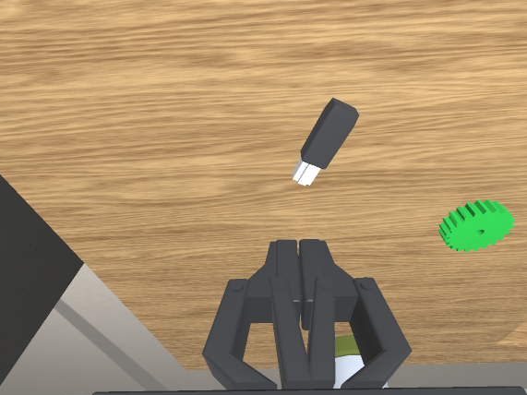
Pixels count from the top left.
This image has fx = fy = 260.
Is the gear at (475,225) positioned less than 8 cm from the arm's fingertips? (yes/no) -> no
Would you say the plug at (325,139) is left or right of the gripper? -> right
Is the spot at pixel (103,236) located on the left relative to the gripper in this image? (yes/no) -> yes
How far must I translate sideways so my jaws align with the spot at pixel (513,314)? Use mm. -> right: 252 mm
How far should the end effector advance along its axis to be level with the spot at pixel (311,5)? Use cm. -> 5.8 cm
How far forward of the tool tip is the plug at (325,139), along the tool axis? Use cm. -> 4.7 cm
